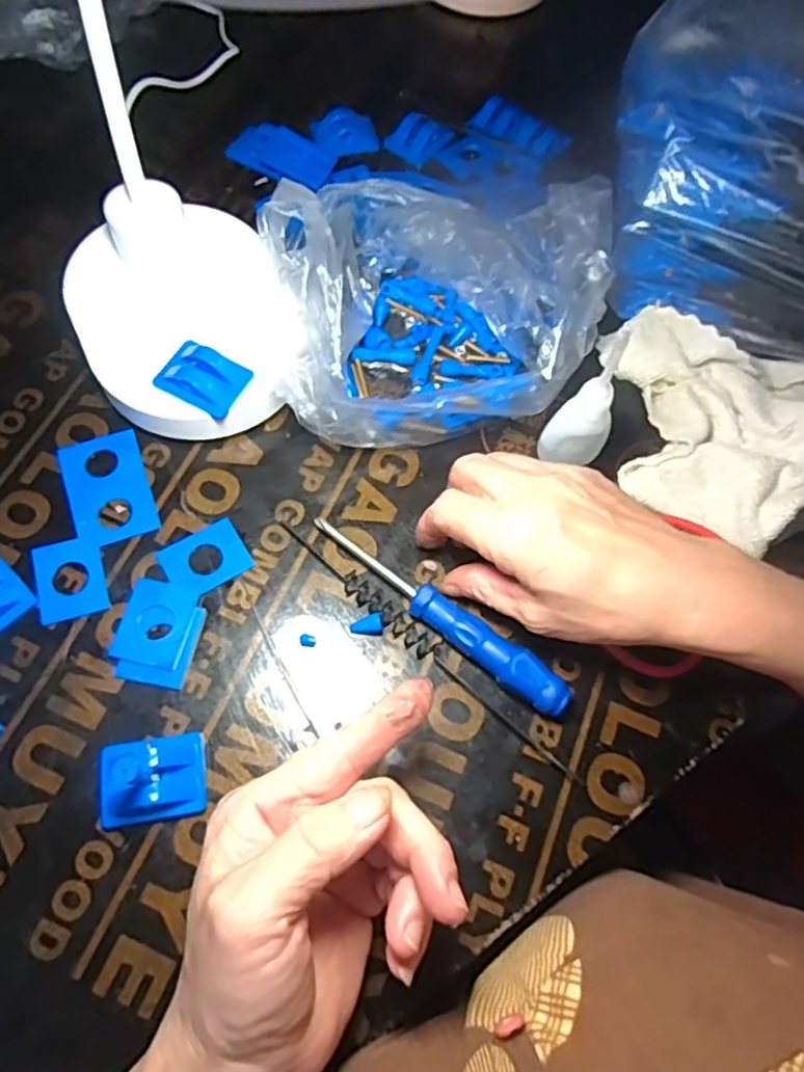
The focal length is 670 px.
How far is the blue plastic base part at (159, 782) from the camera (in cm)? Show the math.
Opposite edges: (98, 782), (206, 782)
Actual size across the view ≈ 4.8 cm
Apparent size = 206 - 98 = 108 px
Distance from the camera = focal length × actual size / apparent size = 670 × 4.8 / 108 = 29.8 cm
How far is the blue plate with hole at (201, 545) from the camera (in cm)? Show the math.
Opposite edges: (167, 580), (242, 540)
Actual size across the view ≈ 4.4 cm
Apparent size = √((242 - 167)² + (580 - 540)²) = 85 px
Distance from the camera = focal length × actual size / apparent size = 670 × 4.4 / 85 = 34.7 cm
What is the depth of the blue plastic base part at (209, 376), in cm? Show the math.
Opposite edges: (169, 360), (238, 398)
Actual size across the view ≈ 4.2 cm
Apparent size = √((238 - 169)² + (398 - 360)²) = 79 px
Distance from the camera = focal length × actual size / apparent size = 670 × 4.2 / 79 = 35.6 cm
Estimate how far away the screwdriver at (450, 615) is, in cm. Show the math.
Opposite edges: (313, 522), (568, 706)
Actual size across the view ≈ 15.7 cm
Apparent size = √((568 - 313)² + (706 - 522)²) = 314 px
Distance from the camera = focal length × actual size / apparent size = 670 × 15.7 / 314 = 33.5 cm
